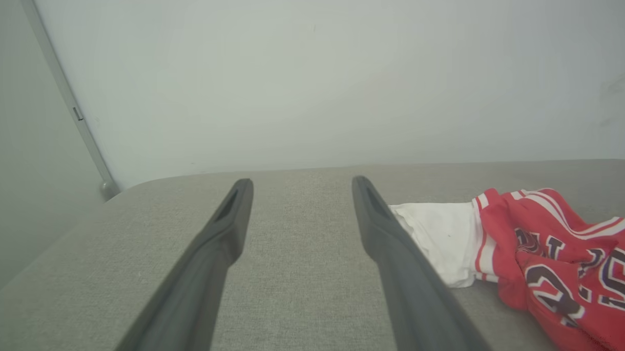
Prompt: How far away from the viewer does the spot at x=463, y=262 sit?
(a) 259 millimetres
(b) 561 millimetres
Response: a

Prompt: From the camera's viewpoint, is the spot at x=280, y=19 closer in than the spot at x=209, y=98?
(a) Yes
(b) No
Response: a

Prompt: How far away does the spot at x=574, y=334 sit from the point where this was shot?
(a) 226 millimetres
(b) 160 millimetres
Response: b

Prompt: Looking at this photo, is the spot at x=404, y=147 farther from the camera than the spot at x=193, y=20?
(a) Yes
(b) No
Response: a

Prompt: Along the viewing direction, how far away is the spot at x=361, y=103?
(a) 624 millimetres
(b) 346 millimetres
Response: a

